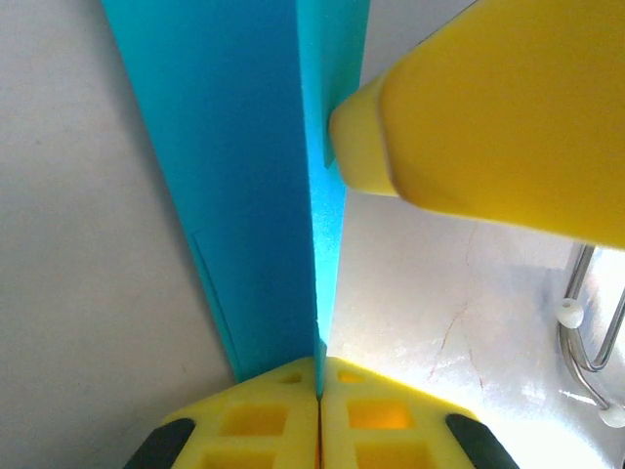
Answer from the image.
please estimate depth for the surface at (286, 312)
9 centimetres

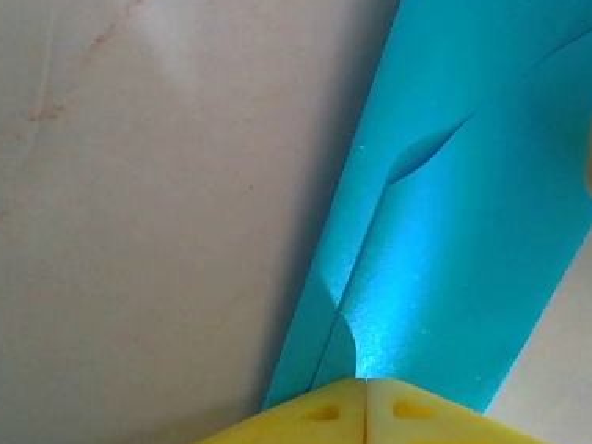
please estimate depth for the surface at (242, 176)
8 centimetres

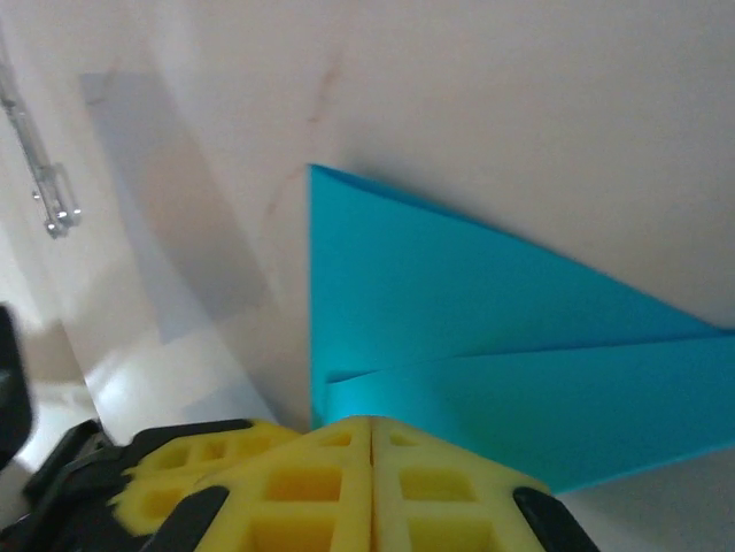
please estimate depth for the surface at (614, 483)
8 centimetres

